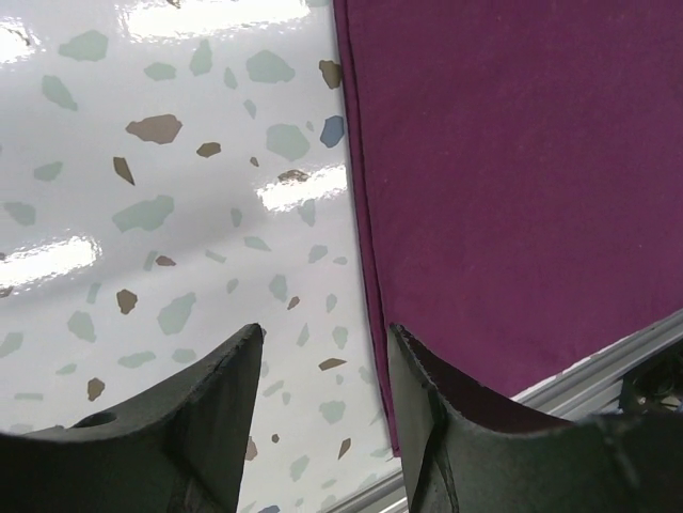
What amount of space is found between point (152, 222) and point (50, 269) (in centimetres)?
4.5

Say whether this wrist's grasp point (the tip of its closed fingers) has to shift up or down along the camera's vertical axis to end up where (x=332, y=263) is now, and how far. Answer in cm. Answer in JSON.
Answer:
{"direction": "up", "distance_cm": 2.2}

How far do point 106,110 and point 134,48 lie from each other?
0.03 metres

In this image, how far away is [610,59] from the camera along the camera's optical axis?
10.45 inches

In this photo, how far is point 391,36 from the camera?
0.647 feet

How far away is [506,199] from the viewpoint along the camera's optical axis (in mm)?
269

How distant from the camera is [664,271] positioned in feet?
1.29

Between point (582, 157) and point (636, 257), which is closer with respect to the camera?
point (582, 157)

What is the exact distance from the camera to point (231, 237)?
0.663 feet

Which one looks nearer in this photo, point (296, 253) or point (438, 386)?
point (438, 386)

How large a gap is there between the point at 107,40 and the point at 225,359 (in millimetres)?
131

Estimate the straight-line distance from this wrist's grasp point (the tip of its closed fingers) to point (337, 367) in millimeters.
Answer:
122

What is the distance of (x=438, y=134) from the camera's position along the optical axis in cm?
22.8

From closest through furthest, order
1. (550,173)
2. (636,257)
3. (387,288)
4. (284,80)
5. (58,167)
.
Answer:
(58,167) < (284,80) < (387,288) < (550,173) < (636,257)

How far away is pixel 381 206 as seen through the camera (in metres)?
0.23

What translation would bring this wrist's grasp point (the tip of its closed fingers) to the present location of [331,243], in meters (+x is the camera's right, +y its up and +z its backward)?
(-0.001, 0.034, -0.080)

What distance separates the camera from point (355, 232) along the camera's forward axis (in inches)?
9.14

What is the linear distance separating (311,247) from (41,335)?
5.08 inches

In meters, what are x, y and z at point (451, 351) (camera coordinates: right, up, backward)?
(0.074, -0.065, -0.299)

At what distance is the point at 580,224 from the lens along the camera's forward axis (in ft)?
1.02

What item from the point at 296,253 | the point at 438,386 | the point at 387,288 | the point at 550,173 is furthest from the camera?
the point at 550,173

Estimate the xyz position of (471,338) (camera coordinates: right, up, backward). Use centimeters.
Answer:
(9.0, -5.7, -30.3)

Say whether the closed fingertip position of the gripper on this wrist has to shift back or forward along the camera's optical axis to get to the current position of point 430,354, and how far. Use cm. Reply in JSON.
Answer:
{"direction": "back", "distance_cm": 3.4}

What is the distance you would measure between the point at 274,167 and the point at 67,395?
147 mm

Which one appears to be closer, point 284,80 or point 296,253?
point 284,80

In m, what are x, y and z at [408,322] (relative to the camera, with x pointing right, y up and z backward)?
(0.039, -0.040, -0.269)

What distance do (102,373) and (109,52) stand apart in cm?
14.2
